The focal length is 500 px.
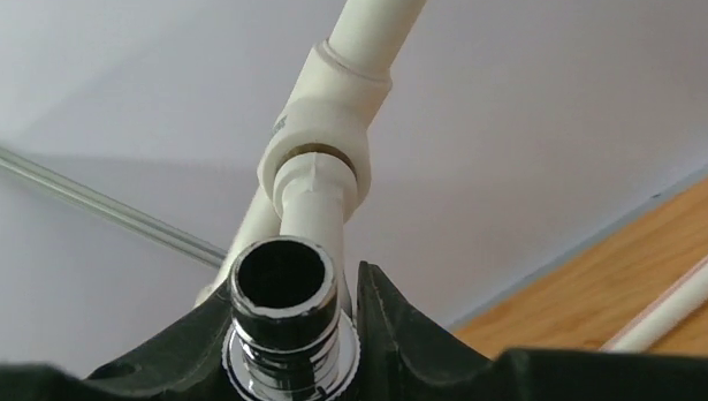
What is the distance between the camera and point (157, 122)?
714 mm

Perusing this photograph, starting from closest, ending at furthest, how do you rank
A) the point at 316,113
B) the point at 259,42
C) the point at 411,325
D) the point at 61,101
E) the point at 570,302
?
the point at 411,325
the point at 316,113
the point at 259,42
the point at 570,302
the point at 61,101

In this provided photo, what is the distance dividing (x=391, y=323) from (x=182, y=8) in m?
0.566

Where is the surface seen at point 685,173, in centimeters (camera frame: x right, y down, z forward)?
(35.6, -2.9, 56.3)

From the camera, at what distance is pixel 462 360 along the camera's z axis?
0.250ft

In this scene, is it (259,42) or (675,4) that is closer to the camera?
(675,4)

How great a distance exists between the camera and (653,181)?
58.2 centimetres

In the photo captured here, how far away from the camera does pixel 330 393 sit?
3.64 inches

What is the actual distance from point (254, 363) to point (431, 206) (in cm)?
63.6

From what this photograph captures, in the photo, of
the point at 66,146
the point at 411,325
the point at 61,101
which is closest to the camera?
the point at 411,325

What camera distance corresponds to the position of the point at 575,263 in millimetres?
660

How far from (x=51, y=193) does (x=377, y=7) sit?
0.906m

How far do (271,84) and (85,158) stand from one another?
427 mm

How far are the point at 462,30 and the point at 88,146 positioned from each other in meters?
0.635

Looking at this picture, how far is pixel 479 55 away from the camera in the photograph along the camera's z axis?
0.524m

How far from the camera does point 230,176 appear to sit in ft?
2.521

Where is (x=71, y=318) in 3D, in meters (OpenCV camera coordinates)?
(-0.483, 0.202, 0.799)

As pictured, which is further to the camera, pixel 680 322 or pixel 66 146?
pixel 66 146

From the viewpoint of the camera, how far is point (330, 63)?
17.2 centimetres

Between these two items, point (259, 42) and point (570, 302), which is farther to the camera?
point (570, 302)

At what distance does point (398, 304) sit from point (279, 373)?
0.030 metres

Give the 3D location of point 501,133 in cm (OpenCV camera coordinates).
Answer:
(16.9, -7.8, 58.9)

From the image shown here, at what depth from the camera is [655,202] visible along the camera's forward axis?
58.6 centimetres
